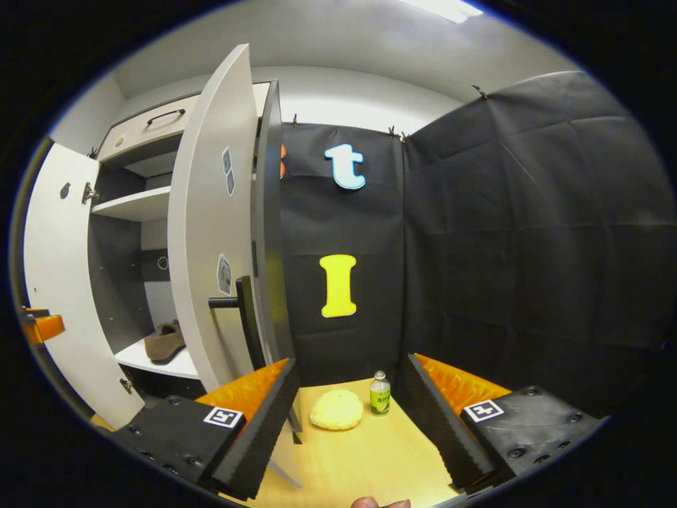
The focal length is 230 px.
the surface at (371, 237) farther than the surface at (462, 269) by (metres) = 0.328
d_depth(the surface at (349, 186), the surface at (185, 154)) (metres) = 0.963
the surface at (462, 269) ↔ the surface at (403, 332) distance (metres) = 0.583
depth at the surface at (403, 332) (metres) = 1.174
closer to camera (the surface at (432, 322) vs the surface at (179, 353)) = surface at (179, 353)
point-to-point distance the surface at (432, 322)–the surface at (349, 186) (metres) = 0.872
